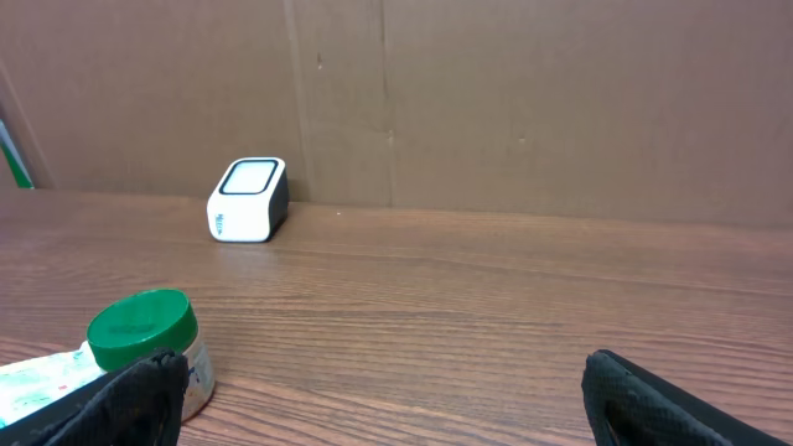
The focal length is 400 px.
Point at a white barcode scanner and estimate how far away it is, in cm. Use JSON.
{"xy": [249, 200], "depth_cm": 54.9}
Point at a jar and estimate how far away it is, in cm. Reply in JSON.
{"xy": [146, 322], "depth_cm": 27.8}
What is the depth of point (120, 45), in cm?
67.6
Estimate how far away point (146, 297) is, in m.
0.305
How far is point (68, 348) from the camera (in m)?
0.382
